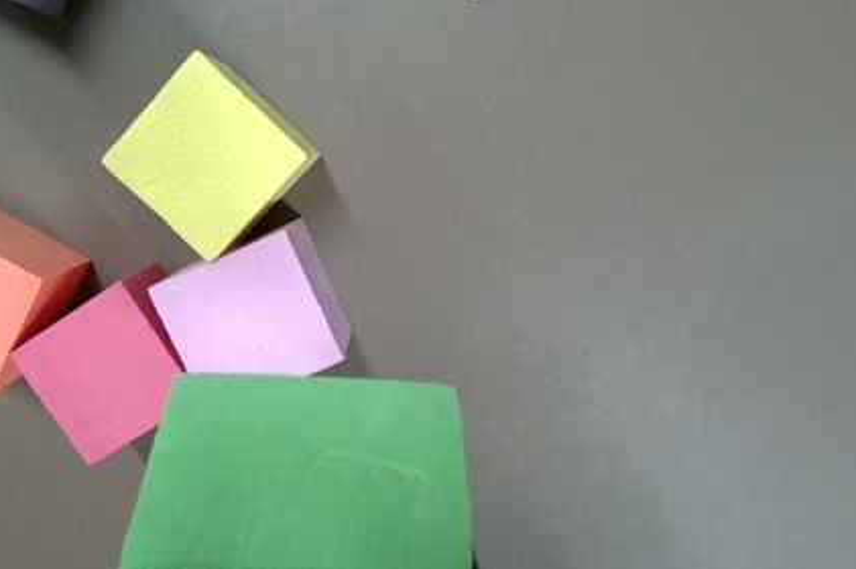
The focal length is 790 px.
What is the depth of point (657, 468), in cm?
39.2
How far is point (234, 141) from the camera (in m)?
0.309
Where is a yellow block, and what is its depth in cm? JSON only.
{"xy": [208, 157], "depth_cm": 31.1}
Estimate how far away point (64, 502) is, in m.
0.408
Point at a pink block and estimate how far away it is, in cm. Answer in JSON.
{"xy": [102, 366], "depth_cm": 33.2}
